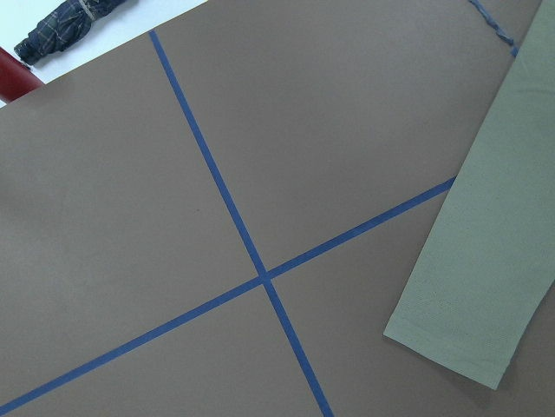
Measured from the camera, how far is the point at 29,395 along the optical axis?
46.3cm

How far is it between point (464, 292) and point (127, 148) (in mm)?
445

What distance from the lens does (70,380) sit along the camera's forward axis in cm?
46.1

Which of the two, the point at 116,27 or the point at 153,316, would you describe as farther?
the point at 116,27

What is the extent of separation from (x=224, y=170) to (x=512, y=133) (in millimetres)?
346

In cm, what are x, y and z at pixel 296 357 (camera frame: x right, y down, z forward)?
(2.0, 15.9, 43.7)

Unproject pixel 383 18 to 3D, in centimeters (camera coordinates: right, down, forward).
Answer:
(14.1, -25.5, 53.6)

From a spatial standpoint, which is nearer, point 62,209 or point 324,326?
point 324,326

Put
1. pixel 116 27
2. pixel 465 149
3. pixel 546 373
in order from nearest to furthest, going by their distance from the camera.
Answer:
pixel 546 373, pixel 465 149, pixel 116 27

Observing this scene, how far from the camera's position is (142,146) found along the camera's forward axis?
1.742 feet

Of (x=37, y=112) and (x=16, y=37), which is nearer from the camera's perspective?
(x=37, y=112)

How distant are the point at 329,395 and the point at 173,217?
271 millimetres

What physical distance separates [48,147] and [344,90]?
406mm

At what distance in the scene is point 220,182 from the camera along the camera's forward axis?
0.503 meters

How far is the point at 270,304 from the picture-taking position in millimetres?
455

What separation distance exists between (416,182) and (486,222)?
0.087m

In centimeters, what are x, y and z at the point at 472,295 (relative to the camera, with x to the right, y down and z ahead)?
(20.7, 9.1, 43.0)

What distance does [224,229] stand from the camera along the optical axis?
48.6 cm

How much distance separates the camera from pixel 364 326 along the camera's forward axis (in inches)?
17.17

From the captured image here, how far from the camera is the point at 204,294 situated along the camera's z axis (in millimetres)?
468

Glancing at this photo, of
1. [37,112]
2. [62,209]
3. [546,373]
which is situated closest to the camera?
[546,373]

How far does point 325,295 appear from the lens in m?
0.450

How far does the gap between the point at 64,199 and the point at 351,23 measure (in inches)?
17.49
